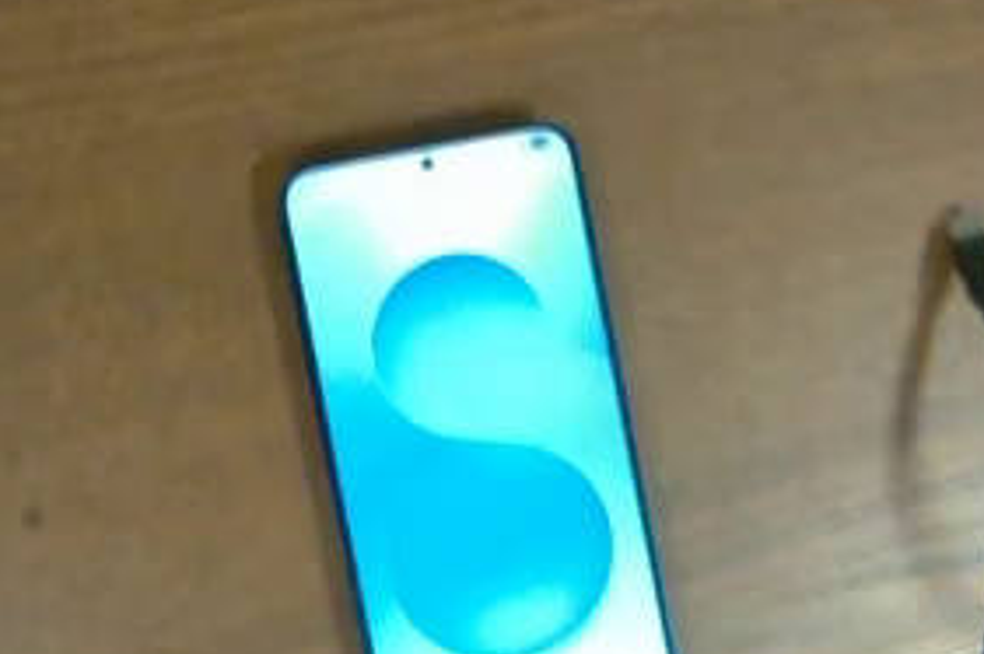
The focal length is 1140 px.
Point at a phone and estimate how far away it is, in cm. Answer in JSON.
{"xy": [442, 229], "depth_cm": 28.2}
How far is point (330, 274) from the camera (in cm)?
27.9
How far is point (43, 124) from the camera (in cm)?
28.0
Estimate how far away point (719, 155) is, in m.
0.303
